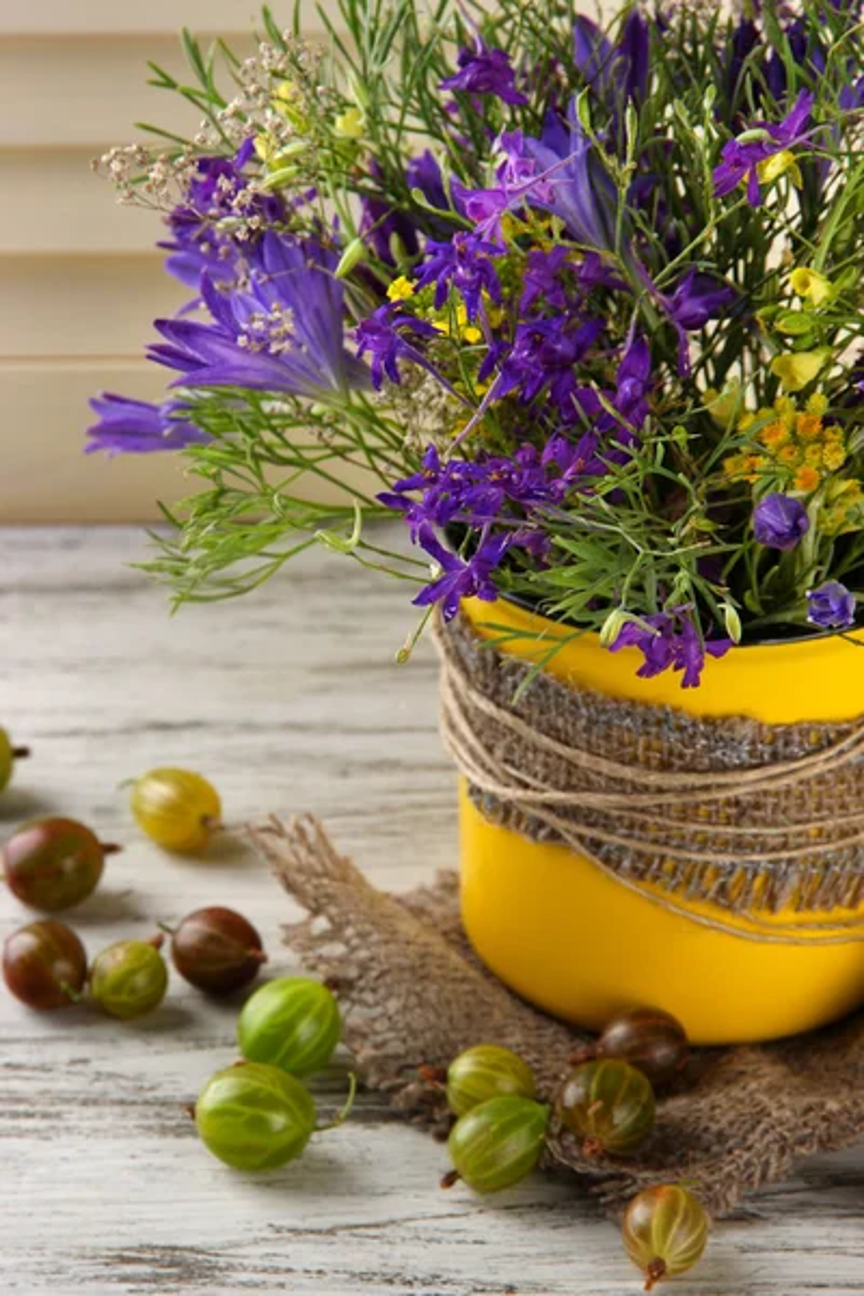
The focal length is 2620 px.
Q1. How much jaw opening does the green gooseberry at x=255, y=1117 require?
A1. To grasp the green gooseberry at x=255, y=1117, the gripper must open about 0.020 m.

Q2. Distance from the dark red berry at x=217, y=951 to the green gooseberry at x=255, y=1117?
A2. In the real scene, the green gooseberry at x=255, y=1117 and the dark red berry at x=217, y=951 are separated by 0.055 m, point to point.

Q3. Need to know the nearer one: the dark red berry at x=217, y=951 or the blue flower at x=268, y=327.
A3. Between the dark red berry at x=217, y=951 and the blue flower at x=268, y=327, the one more in the foreground is the blue flower.

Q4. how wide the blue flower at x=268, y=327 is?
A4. The true width of the blue flower at x=268, y=327 is 0.036 m.

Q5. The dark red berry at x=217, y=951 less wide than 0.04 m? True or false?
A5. True.

